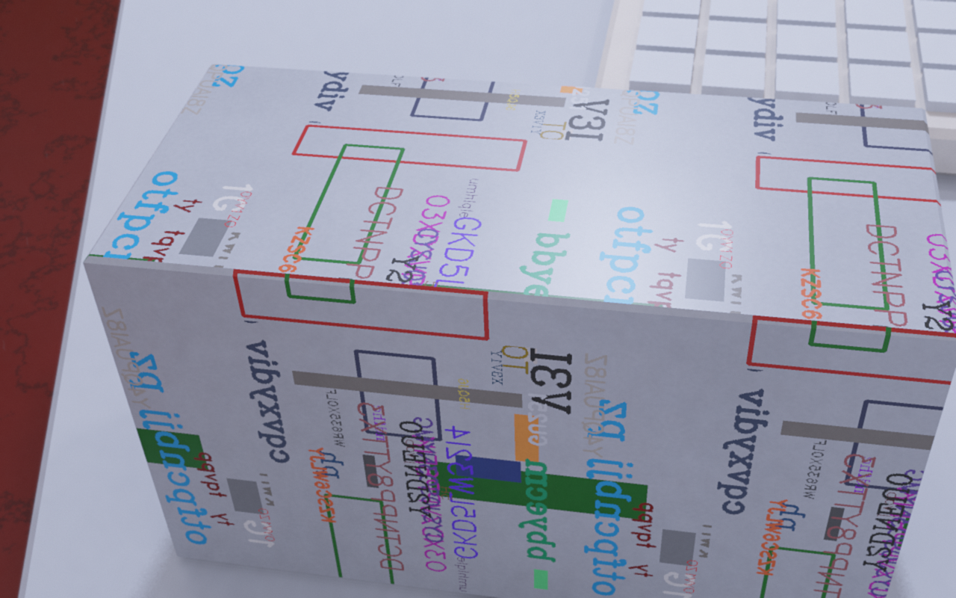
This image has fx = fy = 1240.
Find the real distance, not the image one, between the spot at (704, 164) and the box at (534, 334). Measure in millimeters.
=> 43
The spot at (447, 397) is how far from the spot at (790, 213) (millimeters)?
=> 60
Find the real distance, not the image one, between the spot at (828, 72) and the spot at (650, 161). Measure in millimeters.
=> 147
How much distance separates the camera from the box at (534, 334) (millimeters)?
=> 182
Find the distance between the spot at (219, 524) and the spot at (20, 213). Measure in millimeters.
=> 1273
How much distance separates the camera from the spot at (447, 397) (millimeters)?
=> 194
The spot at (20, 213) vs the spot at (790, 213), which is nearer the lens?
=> spot at (790, 213)
